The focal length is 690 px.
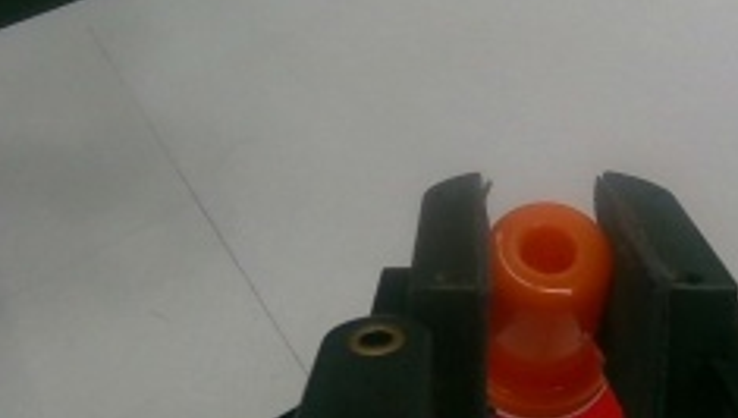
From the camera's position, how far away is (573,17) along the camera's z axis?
11.51 inches

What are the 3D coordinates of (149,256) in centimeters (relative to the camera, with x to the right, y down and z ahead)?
(-7.4, 1.6, 24.9)

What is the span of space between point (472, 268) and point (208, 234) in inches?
7.39

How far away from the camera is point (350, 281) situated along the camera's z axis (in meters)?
0.215

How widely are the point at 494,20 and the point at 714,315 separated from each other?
10.25 inches

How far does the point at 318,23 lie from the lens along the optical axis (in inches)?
13.65

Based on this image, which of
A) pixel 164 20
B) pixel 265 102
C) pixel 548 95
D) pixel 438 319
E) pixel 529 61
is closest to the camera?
pixel 438 319

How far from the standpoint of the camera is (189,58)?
1.149 feet

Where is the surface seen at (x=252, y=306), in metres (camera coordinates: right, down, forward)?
(-0.034, 0.030, 0.218)

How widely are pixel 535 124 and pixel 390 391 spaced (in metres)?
0.200

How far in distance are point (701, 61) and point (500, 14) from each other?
0.324ft

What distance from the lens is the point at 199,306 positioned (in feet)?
0.737

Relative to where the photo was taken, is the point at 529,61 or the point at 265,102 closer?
the point at 529,61

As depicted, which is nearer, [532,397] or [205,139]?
[532,397]

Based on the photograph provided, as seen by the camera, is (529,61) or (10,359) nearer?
(10,359)

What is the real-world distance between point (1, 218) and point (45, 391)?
10.0cm

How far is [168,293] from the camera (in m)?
0.233

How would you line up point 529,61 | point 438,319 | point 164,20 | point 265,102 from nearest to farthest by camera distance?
point 438,319 → point 529,61 → point 265,102 → point 164,20

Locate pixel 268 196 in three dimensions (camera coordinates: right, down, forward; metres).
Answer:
(-0.035, -0.005, 0.256)

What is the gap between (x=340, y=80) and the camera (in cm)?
30.3

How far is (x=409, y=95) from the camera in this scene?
0.280 m

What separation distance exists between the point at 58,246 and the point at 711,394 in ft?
0.807

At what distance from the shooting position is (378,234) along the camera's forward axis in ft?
0.744
